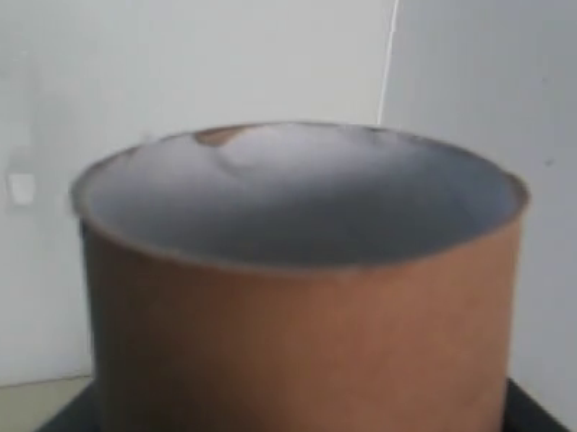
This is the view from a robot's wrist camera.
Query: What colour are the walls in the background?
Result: The walls are a pale grey or off-white.
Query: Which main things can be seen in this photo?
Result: An open-topped cylinder, plain walls, and part of a floor or surface
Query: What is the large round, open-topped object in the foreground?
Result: A cylindrical container or tube
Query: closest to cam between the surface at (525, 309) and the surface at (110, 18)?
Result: surface at (110, 18)
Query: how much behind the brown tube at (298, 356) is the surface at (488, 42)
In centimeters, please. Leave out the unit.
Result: 65.3
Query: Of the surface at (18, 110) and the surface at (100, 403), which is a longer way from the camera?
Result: surface at (18, 110)
